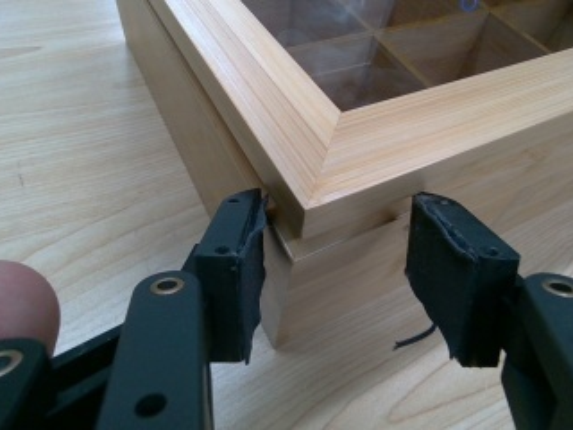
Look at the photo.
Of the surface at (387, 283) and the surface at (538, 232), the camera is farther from the surface at (538, 232).
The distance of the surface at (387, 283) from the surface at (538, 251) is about 94 mm.
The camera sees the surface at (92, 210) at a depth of 186 mm.
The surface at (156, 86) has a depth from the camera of 214 mm.
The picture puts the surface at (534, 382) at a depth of 64 mm.
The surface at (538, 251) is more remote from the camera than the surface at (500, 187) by 59 mm.
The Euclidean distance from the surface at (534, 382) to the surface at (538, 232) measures 168 mm.
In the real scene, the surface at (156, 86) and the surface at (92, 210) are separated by 76 mm, point to point.
